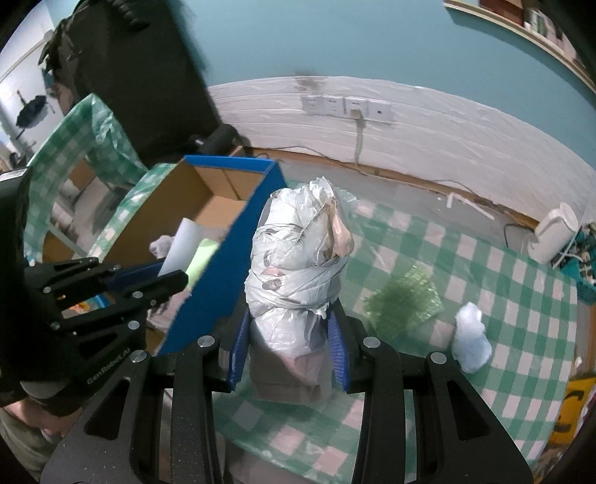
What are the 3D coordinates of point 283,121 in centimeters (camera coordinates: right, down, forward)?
(-2.1, -51.3, 89.6)

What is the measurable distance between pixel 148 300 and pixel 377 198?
0.849 m

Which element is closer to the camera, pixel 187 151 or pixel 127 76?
pixel 127 76

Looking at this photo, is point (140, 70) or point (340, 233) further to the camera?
point (140, 70)

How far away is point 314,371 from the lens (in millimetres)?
96

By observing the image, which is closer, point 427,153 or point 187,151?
point 427,153

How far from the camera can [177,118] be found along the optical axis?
0.822 m

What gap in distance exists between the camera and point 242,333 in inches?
3.33

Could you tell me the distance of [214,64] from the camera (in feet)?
2.450

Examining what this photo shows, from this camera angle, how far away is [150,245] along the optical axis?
0.358 meters

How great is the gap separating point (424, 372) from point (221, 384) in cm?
6.9

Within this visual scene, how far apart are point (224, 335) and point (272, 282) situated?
29 mm

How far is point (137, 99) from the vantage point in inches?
24.39

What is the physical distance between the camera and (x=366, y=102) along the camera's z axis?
65.0 cm

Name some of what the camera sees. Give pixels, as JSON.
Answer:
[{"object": "checked desk", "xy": [503, 282]}]

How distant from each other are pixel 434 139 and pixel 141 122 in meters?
1.089

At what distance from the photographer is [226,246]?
25.0 cm

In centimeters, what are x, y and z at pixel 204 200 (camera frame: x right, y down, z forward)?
(-18.0, -8.7, 46.6)
